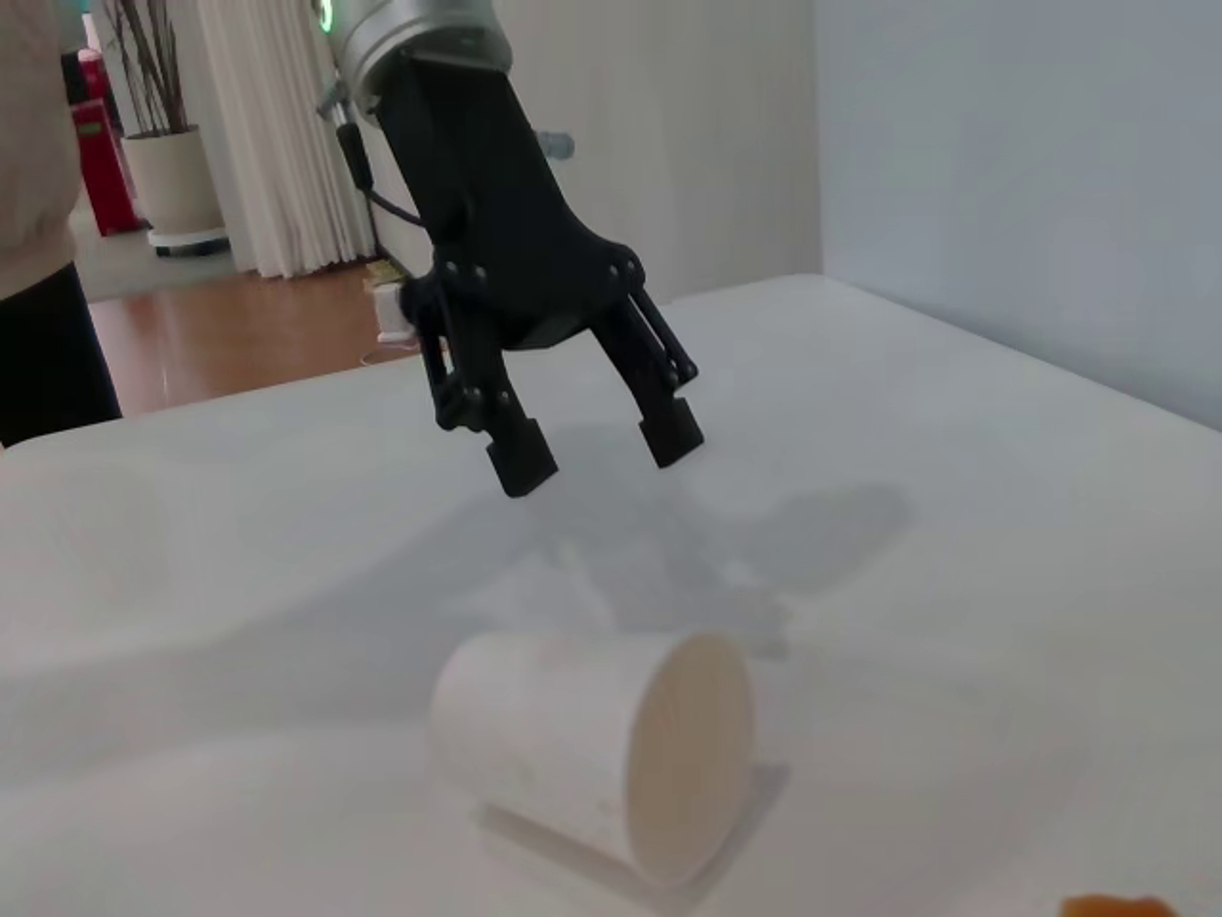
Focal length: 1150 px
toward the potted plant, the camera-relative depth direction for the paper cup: farther
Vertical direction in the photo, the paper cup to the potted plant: up.
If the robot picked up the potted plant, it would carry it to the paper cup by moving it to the right in the frame.
